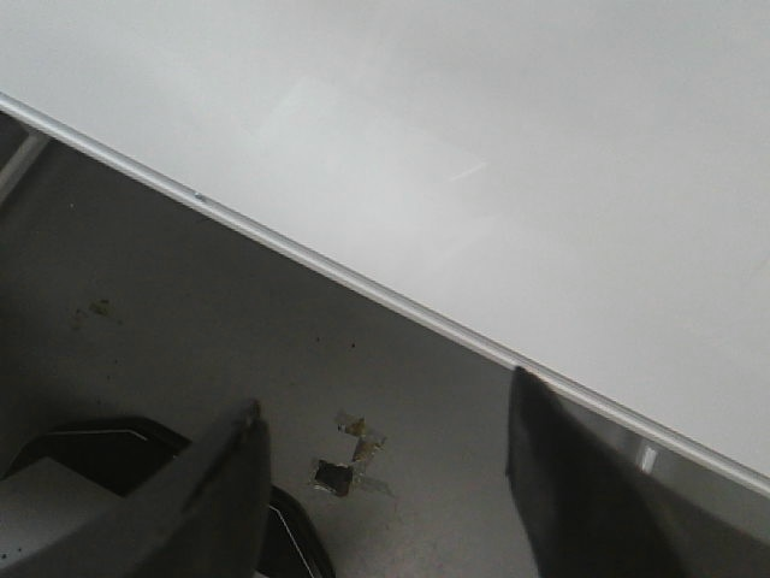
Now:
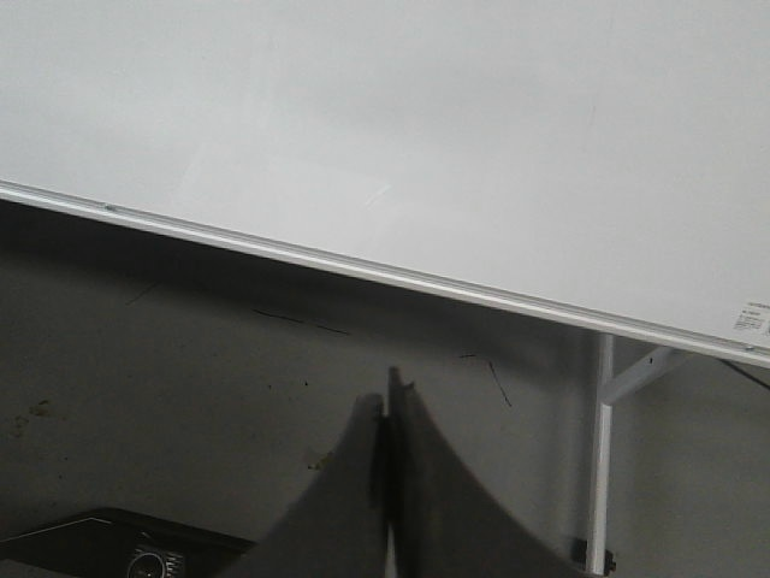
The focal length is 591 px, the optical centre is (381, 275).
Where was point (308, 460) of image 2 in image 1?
[339, 421]
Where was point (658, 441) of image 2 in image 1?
[695, 492]
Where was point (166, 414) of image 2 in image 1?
[215, 342]
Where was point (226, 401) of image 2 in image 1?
[274, 344]
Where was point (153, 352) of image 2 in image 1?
[214, 277]
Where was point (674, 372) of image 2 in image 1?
hidden
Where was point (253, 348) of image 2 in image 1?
[309, 297]
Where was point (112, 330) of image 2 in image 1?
[179, 246]
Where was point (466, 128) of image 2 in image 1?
[609, 229]
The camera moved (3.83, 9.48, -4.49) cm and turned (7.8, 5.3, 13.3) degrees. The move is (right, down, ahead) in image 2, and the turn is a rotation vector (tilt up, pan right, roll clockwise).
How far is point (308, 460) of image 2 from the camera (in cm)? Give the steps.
Match in image 1: (339, 421)
Lens distortion: small
With the camera's turn undone = (339, 421) rotated by (-7.8, -5.3, -13.3) degrees = (327, 524)
Parallax in y = 524 − 460 = 64 px
Pixels from centre = 524 − 275 = 249 px
Depth = (focal length × move down − pixels from centre × move ahead) ÷ parallax = (591 × 9.48 − 249 × (-4.49)) ÷ 64 = (5602.68 − (-1118.01)) ÷ 64 = 6720.69 ÷ 64 = 105.0 cm
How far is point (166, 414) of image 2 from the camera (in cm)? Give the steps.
Match in image 1: (215, 342)
Lens distortion: small
With the camera's turn undone = (215, 342) rotated by (-7.8, -5.3, -13.3) degrees = (180, 474)
Parallax in y = 474 − 414 = 60 px
Pixels from centre = 474 − 275 = 199 px
Depth = (focal length × move down − pixels from centre × move ahead) ÷ parallax = (591 × 9.48 − 199 × (-4.49)) ÷ 60 = (5602.68 − (-893.51)) ÷ 60 = 6496.19 ÷ 60 = 108.3 cm
